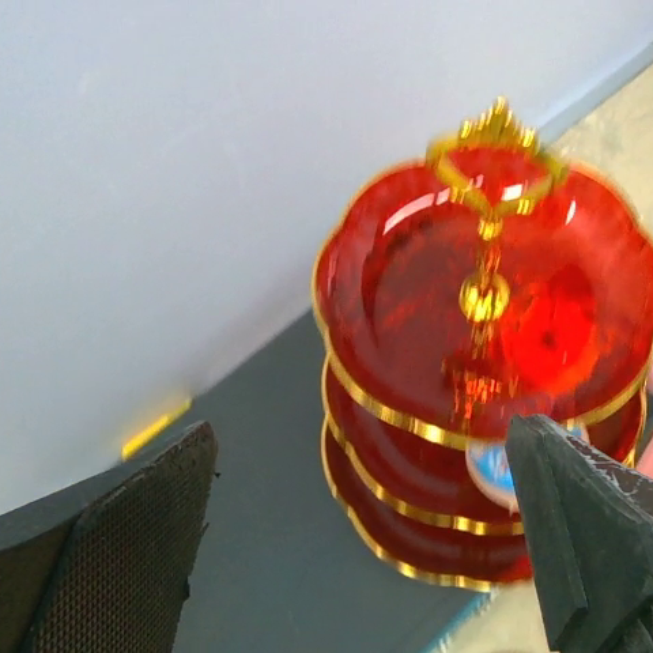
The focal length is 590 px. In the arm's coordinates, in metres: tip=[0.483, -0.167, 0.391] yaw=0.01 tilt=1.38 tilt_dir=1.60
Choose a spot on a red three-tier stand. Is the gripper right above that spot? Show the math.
Red three-tier stand: at (491, 275)
Spot straight below the gripper: (446, 597)
Gap right in the picture ~ 0.040 m
Gap up in the picture ~ 0.111 m
Picture right, in the arm's axes = (cos(yaw), sin(yaw)) = (cos(0.01), sin(0.01)) = (1.000, 0.010)
Picture up, in the arm's axes = (-sin(yaw), cos(yaw)) = (-0.010, 1.000)
Move = gap right * picture right + gap up * picture up = 0.040 * (1.000, 0.010) + 0.111 * (-0.010, 1.000) = (0.039, 0.111) m
New position = tip + move = (0.483, -0.167) + (0.039, 0.111) = (0.522, -0.056) m
Distance to move = sqrt(0.039**2 + 0.111**2) = 0.118 m
Lined up (within 0.02 m)? 0.118 >= 0.02, so no
